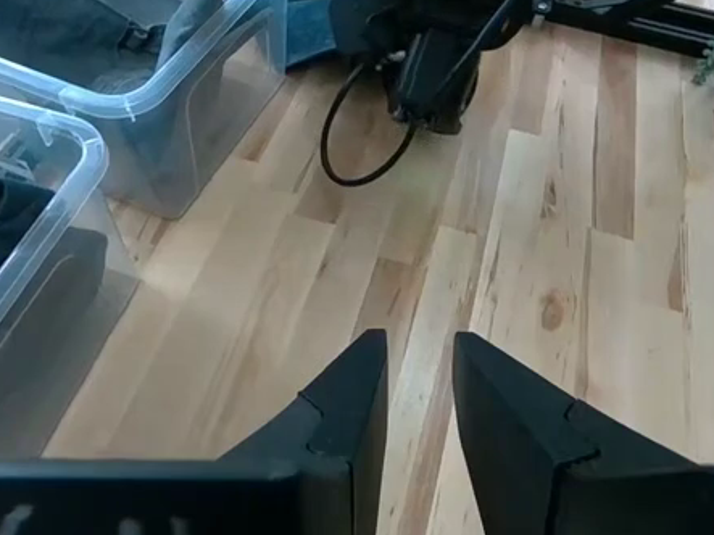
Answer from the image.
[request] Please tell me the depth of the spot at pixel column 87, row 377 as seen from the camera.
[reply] It's 15.2 inches away.
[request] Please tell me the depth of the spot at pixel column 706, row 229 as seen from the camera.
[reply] It's 19.0 inches away.
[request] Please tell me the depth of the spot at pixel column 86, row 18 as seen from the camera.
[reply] It's 16.6 inches away.
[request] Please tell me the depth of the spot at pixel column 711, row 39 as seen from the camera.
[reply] It's 24.1 inches away.
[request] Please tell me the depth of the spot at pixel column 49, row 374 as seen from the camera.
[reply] It's 13.6 inches away.
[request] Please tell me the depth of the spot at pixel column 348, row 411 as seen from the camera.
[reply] It's 2.7 inches away.
